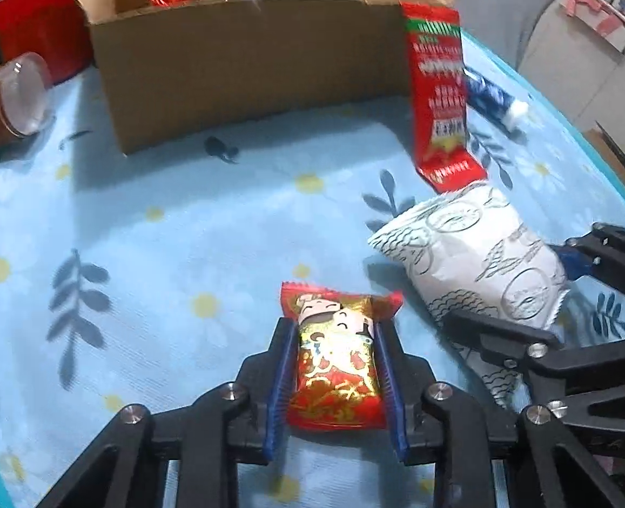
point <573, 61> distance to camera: 0.985 metres.
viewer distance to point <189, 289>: 0.143 metres.
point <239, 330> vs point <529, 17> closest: Point <239, 330>.
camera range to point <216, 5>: 0.118 metres.
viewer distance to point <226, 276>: 0.150 metres.
